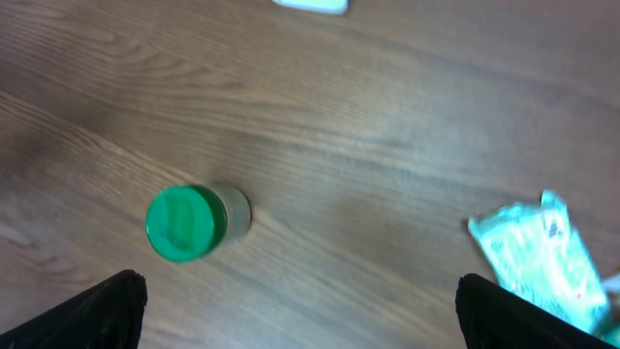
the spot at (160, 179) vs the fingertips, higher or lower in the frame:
Higher.
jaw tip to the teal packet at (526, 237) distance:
253 millimeters.
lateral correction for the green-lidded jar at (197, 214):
Left.
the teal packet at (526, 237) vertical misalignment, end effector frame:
Down 88 millimeters.
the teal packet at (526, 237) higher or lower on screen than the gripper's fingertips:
Higher.
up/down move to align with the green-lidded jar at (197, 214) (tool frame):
Down 68 millimeters.
